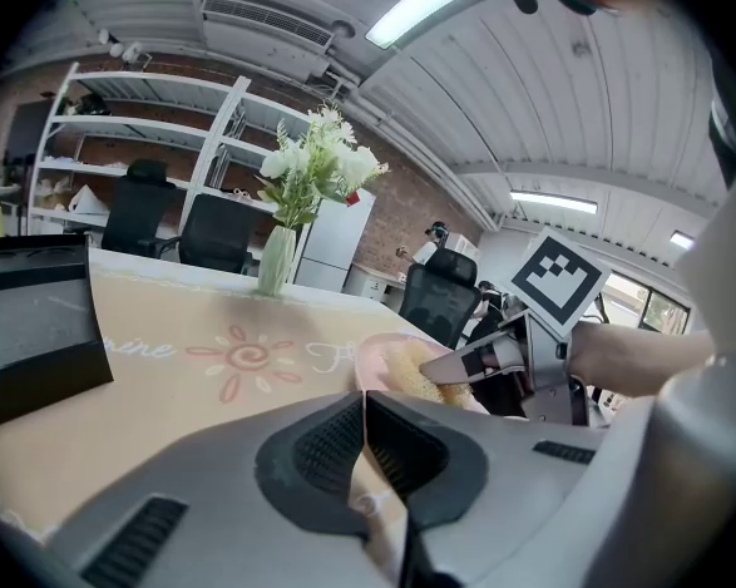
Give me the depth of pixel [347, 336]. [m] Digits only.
0.299
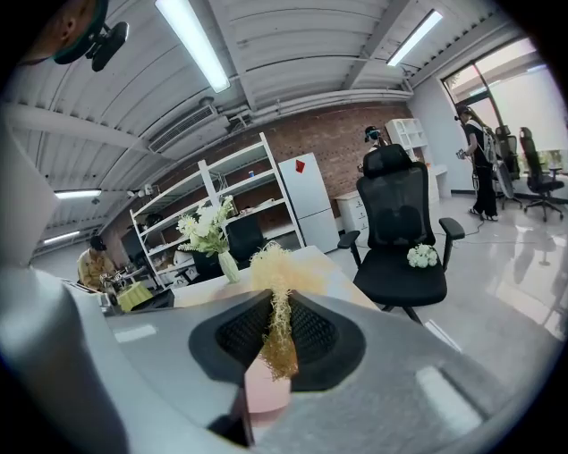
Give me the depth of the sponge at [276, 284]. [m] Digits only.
0.102
